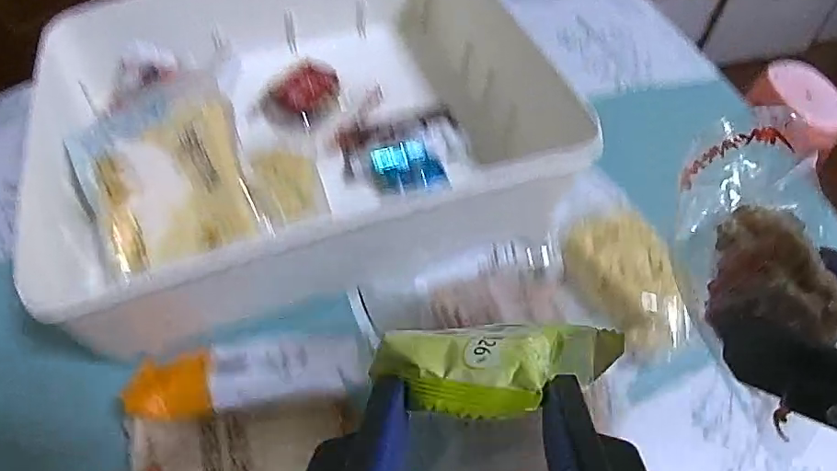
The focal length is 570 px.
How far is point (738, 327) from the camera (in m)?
0.141
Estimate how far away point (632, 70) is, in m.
0.470
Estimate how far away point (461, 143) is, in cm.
38.1
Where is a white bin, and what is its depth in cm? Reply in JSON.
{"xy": [401, 19], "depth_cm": 44.3}
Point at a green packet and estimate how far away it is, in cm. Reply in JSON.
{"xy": [487, 373], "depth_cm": 11.7}
